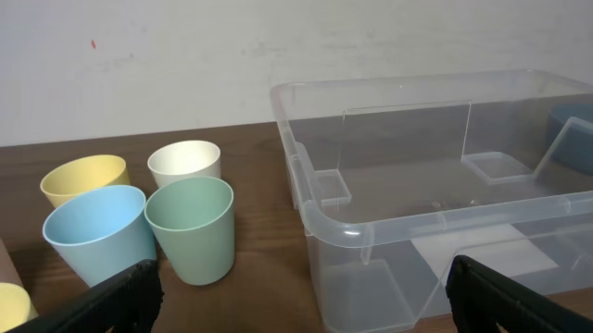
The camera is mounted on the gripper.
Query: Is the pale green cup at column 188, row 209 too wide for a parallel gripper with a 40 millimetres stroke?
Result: yes
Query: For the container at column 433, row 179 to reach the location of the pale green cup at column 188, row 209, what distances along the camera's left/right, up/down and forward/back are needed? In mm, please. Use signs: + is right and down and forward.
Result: [-304, +25, -117]
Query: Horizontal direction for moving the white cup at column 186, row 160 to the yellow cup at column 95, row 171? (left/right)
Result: left
